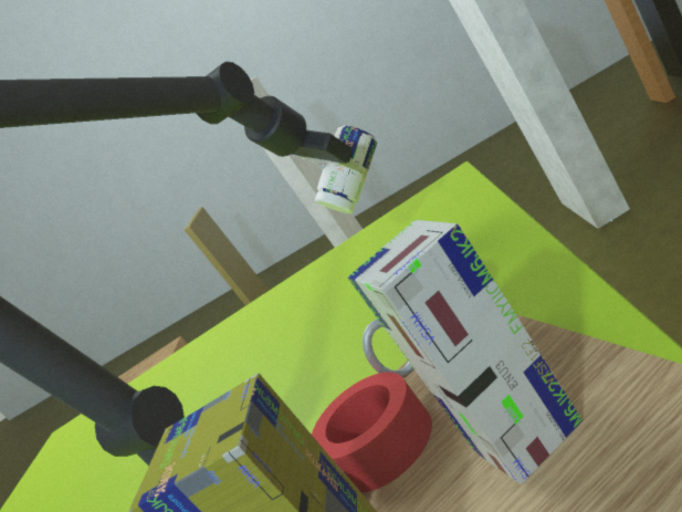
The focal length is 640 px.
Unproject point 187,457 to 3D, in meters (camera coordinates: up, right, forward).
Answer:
(-0.112, -0.085, 0.357)

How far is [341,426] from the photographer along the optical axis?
0.652m

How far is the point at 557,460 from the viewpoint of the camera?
47.8 centimetres

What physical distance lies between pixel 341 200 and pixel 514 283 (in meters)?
0.314

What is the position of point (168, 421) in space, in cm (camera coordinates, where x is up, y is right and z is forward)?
(-14.7, -15.2, 57.2)

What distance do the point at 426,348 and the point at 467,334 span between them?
0.110 ft

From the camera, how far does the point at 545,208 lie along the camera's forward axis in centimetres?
257.1

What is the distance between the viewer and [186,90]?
71.6cm

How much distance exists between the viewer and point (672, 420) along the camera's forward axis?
443 mm

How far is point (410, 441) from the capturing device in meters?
0.582

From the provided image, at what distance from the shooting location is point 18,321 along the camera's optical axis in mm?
514

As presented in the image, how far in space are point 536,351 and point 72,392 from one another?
0.375 m

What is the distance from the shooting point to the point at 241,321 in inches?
50.75

